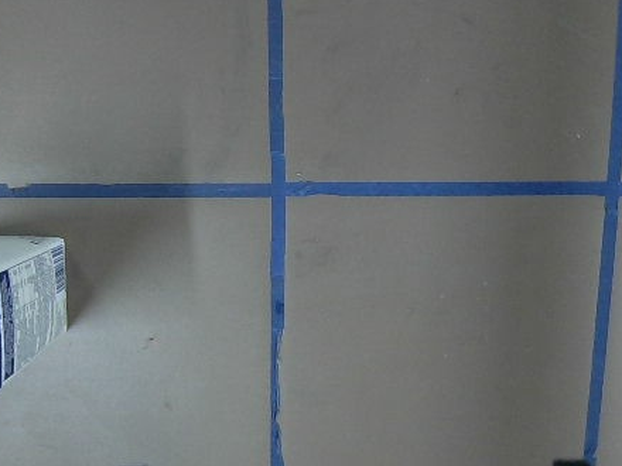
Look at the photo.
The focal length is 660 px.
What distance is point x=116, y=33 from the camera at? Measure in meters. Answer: Roughly 0.443 m from the viewpoint.
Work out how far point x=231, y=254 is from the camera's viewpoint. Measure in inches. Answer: Approximately 18.5 in.
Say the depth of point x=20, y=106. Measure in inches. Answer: Roughly 17.7 in from the viewpoint.
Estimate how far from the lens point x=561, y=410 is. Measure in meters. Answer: Maybe 0.494 m.
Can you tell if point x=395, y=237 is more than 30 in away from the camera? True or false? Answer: false
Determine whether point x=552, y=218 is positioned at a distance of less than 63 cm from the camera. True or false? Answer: true
